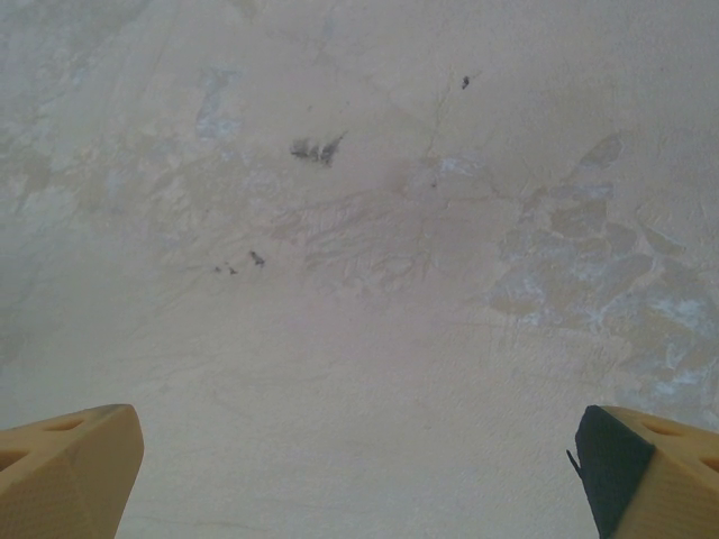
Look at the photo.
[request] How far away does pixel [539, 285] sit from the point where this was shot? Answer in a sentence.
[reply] From where the picture was taken, pixel [539, 285] is about 0.227 m away.
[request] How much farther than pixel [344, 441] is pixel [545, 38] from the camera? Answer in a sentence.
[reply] Pixel [545, 38] is farther from the camera than pixel [344, 441] by 0.038 m.
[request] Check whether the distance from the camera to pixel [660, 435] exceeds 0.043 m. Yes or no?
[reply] Yes
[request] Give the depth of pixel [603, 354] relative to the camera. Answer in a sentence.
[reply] The camera is separated from pixel [603, 354] by 0.214 m.
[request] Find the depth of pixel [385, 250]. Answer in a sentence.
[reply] Looking through the camera, pixel [385, 250] is about 0.247 m away.
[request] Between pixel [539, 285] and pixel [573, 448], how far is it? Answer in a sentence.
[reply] The Euclidean distance from pixel [573, 448] to pixel [539, 285] measures 0.079 m.
